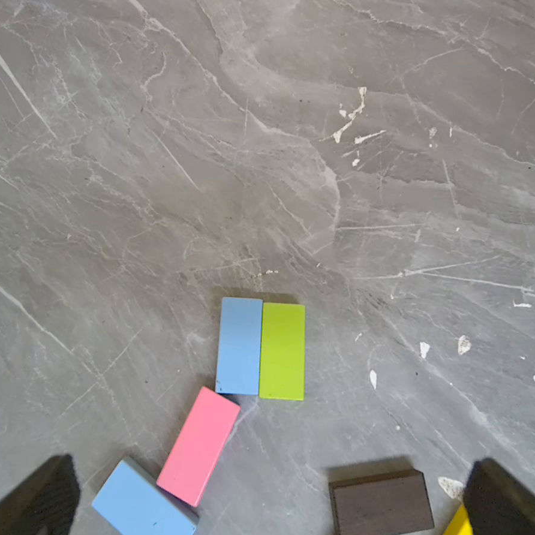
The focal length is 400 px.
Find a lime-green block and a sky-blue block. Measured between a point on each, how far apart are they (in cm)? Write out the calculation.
Lime-green block: pixel (282, 317), depth ≈ 28.1 cm
Sky-blue block: pixel (143, 512), depth ≈ 24.3 cm
Offset across the image ≈ 13.5 cm
Depth offset = 28.1 − 24.3 = 3.8 cm
Distance = √(offset across the image² + depth offset²) = √(13.5² + 3.8²) = 14.0 cm
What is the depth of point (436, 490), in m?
0.266
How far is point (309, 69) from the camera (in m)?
0.365
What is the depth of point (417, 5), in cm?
39.4
